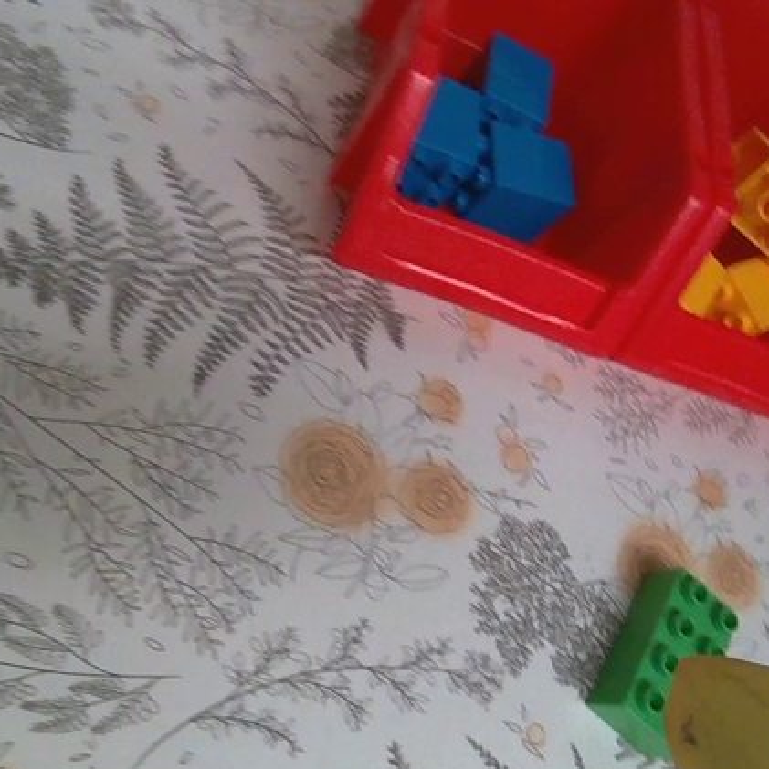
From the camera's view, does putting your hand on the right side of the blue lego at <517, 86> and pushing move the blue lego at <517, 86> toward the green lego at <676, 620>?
no
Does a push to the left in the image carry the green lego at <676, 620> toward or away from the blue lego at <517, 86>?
toward
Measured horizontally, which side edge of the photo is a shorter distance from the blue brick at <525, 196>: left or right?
right
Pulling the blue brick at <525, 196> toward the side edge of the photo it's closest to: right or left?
right
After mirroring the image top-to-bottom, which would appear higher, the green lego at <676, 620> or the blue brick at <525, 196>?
the green lego
